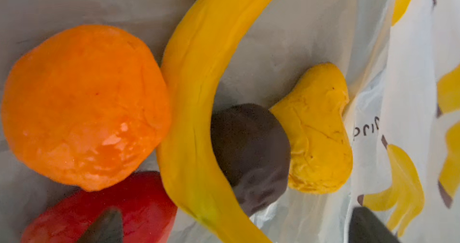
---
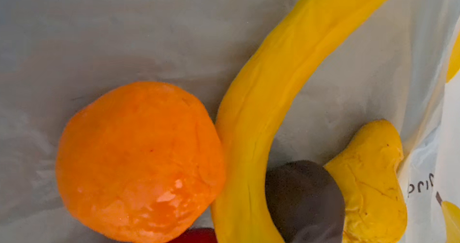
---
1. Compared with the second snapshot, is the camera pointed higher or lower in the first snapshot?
lower
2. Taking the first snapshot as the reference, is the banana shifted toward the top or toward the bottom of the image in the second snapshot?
toward the bottom
